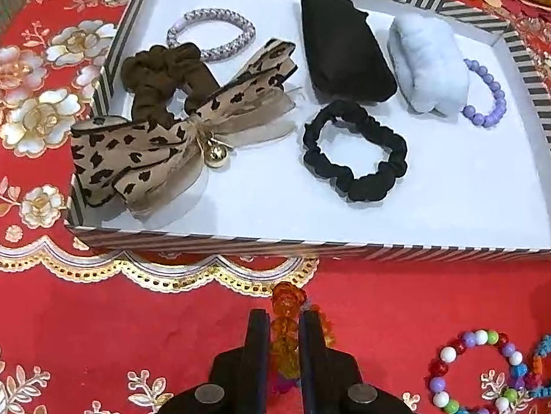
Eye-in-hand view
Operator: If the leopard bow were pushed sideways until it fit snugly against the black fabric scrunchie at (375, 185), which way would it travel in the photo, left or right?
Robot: right
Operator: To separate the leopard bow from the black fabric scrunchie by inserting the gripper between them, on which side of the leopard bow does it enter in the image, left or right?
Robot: right
